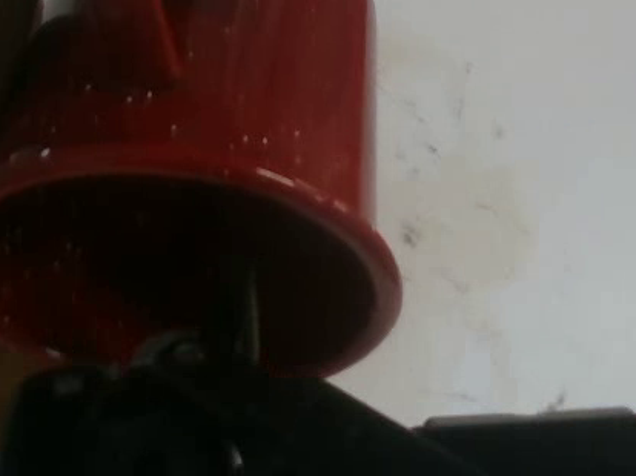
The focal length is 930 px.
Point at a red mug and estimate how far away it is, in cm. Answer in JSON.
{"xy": [189, 122], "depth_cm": 17.6}
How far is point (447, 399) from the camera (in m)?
0.314
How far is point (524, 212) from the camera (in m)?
0.373
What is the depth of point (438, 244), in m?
0.347
